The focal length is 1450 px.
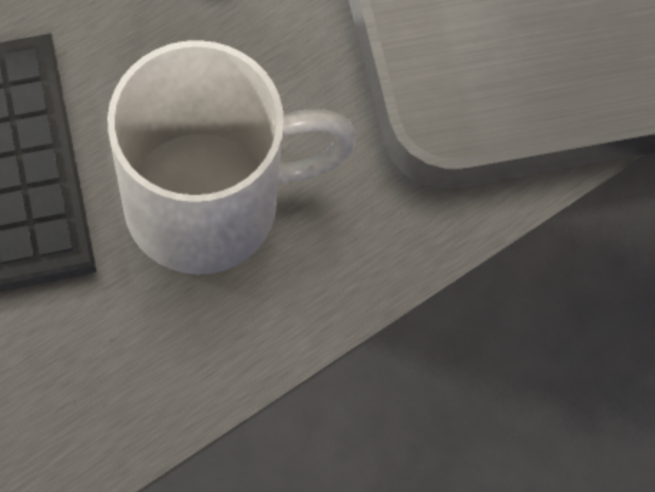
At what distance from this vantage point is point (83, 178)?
2.400 feet

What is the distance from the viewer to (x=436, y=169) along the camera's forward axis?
2.365ft

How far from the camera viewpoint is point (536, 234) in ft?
2.42

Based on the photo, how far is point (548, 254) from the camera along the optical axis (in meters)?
0.73

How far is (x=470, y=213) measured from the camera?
73.9 cm

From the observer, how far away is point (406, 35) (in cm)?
76.7

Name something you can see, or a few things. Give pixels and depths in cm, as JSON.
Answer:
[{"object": "mug", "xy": [204, 148], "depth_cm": 73.7}]
